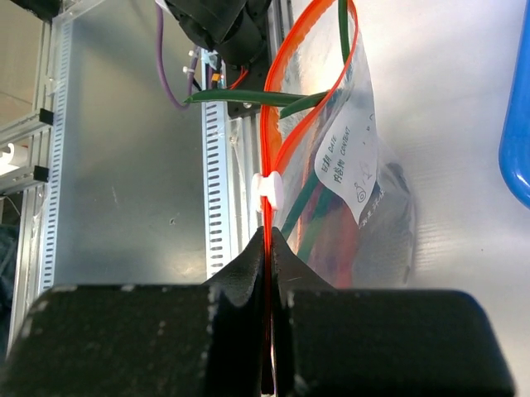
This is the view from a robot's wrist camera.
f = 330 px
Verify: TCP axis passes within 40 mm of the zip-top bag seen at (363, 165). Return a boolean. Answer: False
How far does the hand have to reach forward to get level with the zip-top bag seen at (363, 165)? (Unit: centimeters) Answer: 7.3 cm
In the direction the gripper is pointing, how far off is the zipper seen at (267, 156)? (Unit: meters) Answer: 0.021 m
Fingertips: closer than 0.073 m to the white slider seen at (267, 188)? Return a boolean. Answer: True
